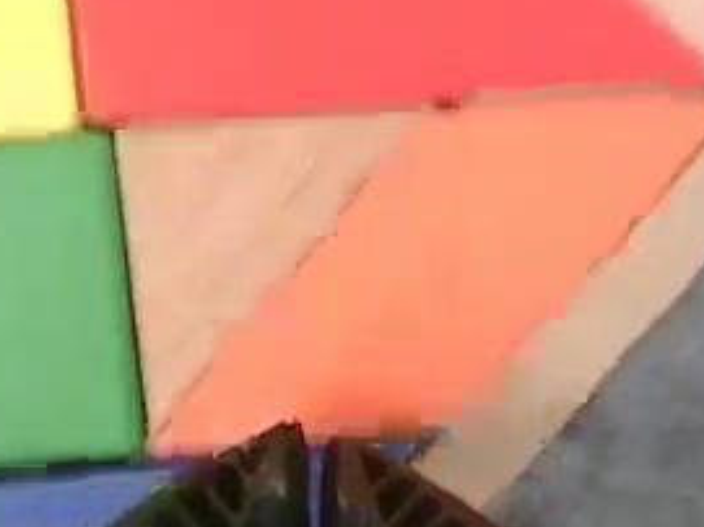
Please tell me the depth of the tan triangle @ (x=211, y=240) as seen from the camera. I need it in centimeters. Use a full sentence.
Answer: The tan triangle @ (x=211, y=240) lies at roughly 12.8 centimeters from the camera.
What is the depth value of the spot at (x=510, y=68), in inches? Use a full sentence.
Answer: Measured from the camera, the spot at (x=510, y=68) is 5.0 inches away.
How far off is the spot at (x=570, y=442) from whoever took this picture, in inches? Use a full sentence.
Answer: The spot at (x=570, y=442) is at a depth of 5.6 inches.
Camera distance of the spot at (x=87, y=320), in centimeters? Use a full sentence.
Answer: The distance between the lens and the spot at (x=87, y=320) is 12.7 centimeters.
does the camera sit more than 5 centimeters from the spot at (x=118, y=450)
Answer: Yes.
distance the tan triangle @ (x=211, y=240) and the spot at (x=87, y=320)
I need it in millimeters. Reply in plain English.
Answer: Straight-line distance, the tan triangle @ (x=211, y=240) to the spot at (x=87, y=320): 16 millimeters.
